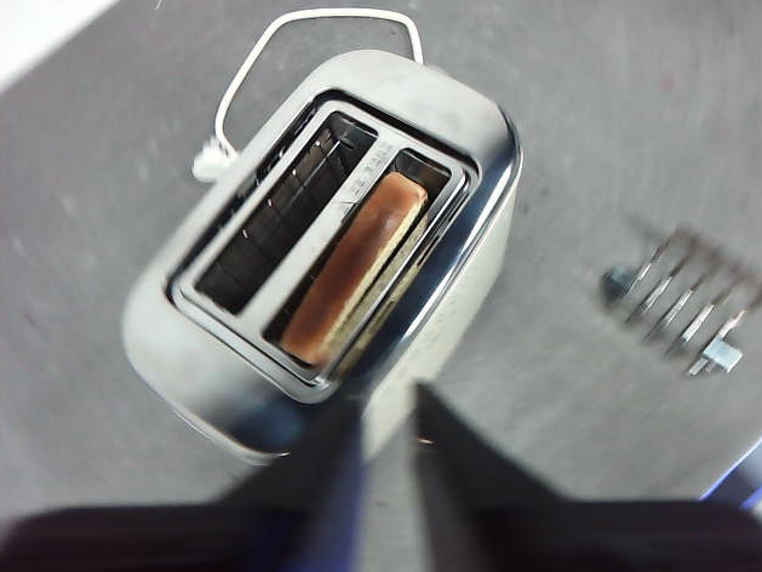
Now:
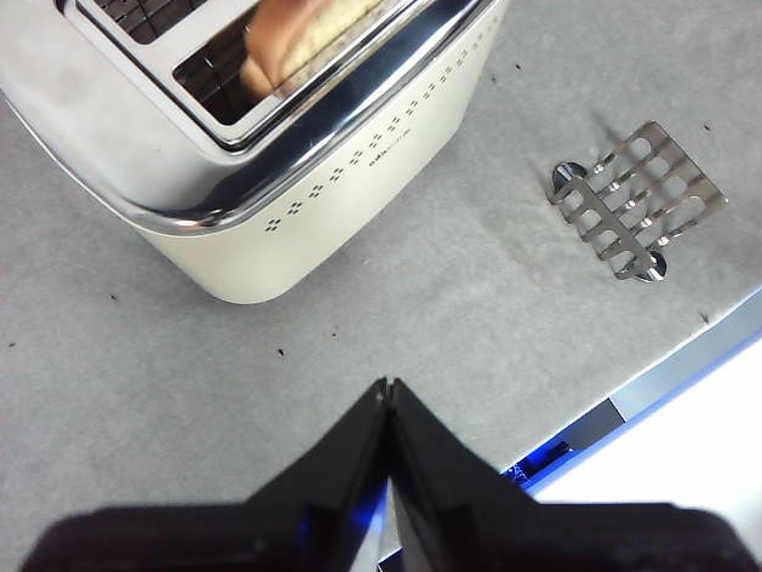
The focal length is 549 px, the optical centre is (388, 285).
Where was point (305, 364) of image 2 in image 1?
[406, 510]
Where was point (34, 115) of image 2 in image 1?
[166, 392]
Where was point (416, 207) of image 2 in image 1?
[478, 343]
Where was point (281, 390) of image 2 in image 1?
[389, 540]
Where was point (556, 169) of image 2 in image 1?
[602, 279]
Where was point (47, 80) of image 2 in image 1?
[171, 362]
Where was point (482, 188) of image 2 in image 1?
[536, 312]
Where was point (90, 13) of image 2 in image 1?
[194, 301]
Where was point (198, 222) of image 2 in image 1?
hidden
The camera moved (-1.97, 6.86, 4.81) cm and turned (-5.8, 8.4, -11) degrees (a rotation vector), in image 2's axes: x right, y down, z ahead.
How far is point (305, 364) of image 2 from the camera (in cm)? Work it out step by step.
In image 1: (406, 510)
Lens distortion: small
With the camera's turn undone = (406, 510) rotated by (5.8, -8.4, 11) degrees = (289, 442)
Disparity in y = 442 − 364 = 78 px
Pixels from centre = 442 − 285 = 157 px
Depth = (focal length × move down − pixels from centre × move ahead) ÷ disparity = (549 × 6.86 − 157 × 4.81) ÷ 78 = (3766.14 − 755.17) ÷ 78 = 3010.97 ÷ 78 = 38.6 cm
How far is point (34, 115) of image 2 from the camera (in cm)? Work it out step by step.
In image 1: (166, 392)
Lens distortion: small
With the camera's turn undone = (166, 392) rotated by (5.8, -8.4, 11) degrees = (57, 286)
Disparity in y = 286 − 115 = 171 px
Pixels from centre = 286 − 285 = 1 px
Depth = (focal length × move down − pixels from centre × move ahead) ÷ disparity = (549 × 6.86 − 1 × 4.81) ÷ 171 = (3766.14 − 4.81) ÷ 171 = 3761.33 ÷ 171 = 22.0 cm
